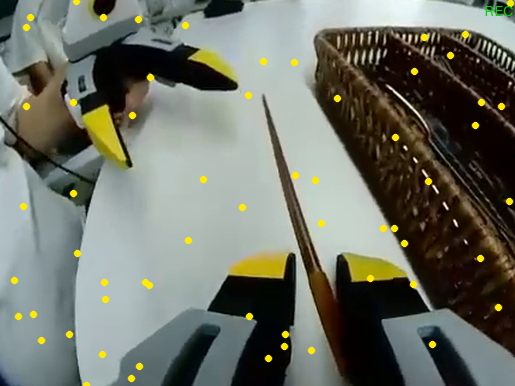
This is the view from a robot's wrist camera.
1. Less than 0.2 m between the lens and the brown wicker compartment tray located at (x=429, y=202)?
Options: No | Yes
Yes
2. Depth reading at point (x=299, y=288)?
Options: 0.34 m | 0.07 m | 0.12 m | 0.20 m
0.12 m
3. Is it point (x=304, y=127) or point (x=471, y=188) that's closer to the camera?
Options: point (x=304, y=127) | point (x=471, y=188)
point (x=471, y=188)
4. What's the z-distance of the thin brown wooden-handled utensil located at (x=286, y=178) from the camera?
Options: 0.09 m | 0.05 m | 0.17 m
0.17 m
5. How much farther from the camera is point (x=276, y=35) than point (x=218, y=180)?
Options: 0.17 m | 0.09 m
0.17 m
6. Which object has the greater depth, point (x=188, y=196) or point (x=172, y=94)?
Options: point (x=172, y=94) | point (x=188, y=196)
point (x=172, y=94)
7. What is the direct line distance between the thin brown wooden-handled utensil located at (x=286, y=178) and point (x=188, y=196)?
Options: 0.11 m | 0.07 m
0.07 m
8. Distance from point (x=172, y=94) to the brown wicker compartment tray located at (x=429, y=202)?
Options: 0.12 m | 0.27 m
0.27 m
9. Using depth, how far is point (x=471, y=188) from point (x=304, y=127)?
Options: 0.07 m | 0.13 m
0.13 m
